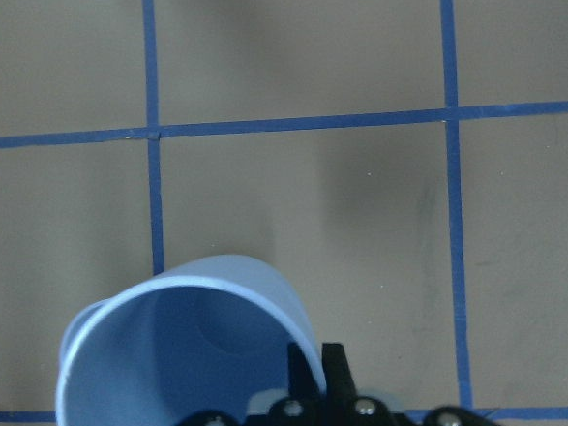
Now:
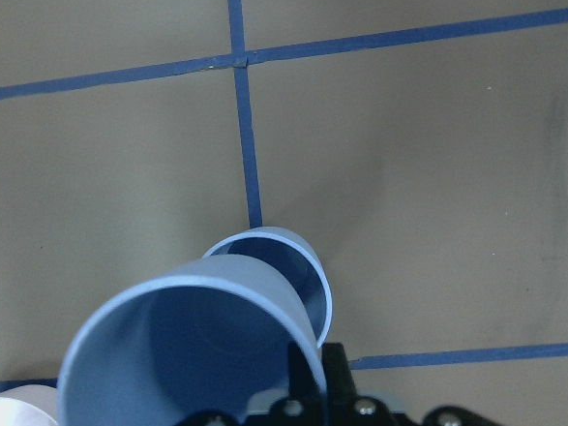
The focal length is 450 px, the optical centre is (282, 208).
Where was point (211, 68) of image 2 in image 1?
[128, 138]
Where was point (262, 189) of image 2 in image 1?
[166, 249]
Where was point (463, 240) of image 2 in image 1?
[342, 308]
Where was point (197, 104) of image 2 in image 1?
[114, 169]
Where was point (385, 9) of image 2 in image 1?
[282, 98]
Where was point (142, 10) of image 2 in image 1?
[71, 83]
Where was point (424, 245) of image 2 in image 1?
[307, 310]
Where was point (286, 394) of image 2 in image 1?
on the gripper
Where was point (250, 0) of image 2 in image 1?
[165, 82]
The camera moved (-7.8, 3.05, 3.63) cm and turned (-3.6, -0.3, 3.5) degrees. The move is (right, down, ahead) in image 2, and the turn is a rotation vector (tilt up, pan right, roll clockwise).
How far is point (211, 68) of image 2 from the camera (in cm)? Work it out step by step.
Same point in image 1: (128, 138)
Lens distortion: small
Without the rotation = (128, 138) rotated by (3.6, 0.3, -3.5) degrees = (124, 118)
Parallax in x = 124 - 211 = -87 px
Pixels from centre = 124 - 282 = -158 px
Depth = (focal length · move right - pixels from centre · move ahead) / parallax = (450 · (-7.8) - (-158) · 3.63) / (-87) = (-3510 - (-573.54)) / (-87) = -2936.46 / (-87) = 33.8 cm
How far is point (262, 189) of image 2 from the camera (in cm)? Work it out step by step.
Same point in image 1: (166, 249)
Lens distortion: small
Without the rotation = (166, 249) rotated by (3.6, 0.3, -3.5) degrees = (171, 227)
Parallax in x = 171 - 262 = -91 px
Pixels from centre = 171 - 282 = -111 px
Depth = (focal length · move right - pixels from centre · move ahead) / parallax = (450 · (-7.8) - (-111) · 3.63) / (-91) = (-3510 - (-402.93)) / (-91) = -3107.07 / (-91) = 34.1 cm
